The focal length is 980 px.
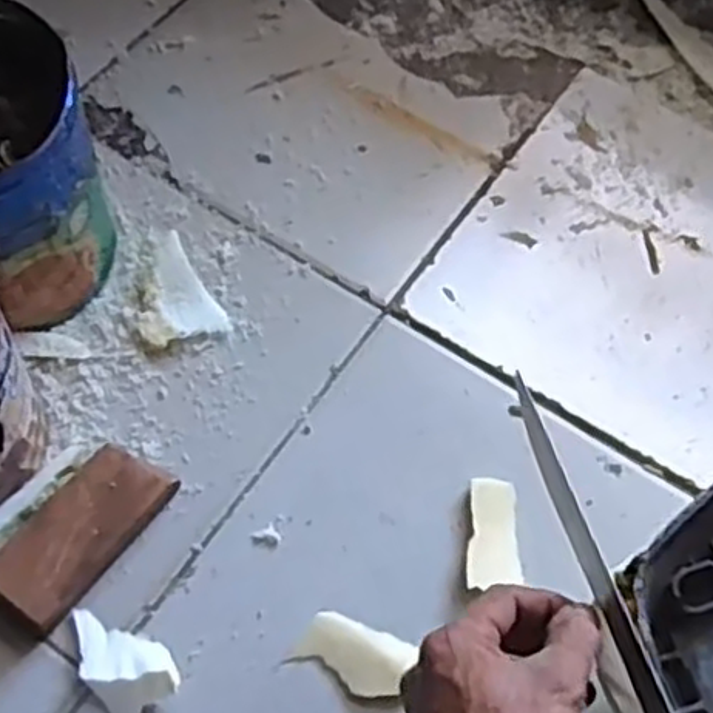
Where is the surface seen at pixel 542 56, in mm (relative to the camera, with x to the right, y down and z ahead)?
(149, -241, 798)

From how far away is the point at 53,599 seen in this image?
0.54 metres

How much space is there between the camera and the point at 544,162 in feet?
2.43

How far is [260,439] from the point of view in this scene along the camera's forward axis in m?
0.62

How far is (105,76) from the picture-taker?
29.72 inches

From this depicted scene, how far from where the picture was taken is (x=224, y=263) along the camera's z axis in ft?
2.22

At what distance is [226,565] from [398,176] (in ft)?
1.05

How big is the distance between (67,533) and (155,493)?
0.178 feet

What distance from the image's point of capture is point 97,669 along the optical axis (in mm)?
530

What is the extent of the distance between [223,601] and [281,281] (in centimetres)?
22.3

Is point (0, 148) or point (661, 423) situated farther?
point (661, 423)

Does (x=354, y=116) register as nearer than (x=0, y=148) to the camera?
No

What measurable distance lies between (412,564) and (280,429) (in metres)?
0.12

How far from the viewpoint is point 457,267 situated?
69.1cm

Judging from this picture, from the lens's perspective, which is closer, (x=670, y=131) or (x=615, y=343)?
(x=615, y=343)

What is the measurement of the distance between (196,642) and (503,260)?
1.098ft

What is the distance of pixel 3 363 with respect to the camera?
50.9cm

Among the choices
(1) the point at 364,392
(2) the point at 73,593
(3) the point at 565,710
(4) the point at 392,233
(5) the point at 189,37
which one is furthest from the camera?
(5) the point at 189,37

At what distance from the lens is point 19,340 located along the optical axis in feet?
2.06

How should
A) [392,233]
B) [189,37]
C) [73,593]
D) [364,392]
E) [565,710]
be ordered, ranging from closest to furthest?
[565,710]
[73,593]
[364,392]
[392,233]
[189,37]

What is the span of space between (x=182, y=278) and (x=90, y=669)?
0.26 m

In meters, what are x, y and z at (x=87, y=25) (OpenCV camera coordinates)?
(-0.214, -0.262, 0.779)

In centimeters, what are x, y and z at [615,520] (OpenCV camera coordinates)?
(16.0, 10.2, 60.8)
